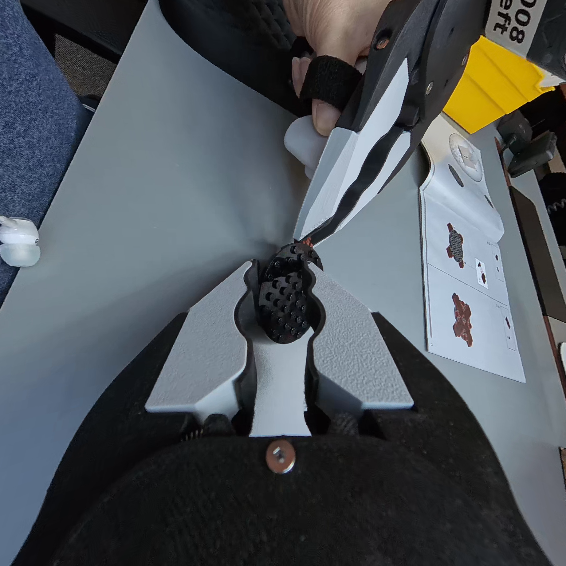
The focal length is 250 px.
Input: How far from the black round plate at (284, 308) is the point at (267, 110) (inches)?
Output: 7.1 in
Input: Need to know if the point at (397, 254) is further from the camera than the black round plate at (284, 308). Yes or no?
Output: yes
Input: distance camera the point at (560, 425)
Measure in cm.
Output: 30.8 cm
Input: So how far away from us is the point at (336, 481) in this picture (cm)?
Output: 4.6 cm
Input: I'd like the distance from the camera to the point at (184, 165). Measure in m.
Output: 0.166 m
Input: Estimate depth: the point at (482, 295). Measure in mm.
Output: 305 mm
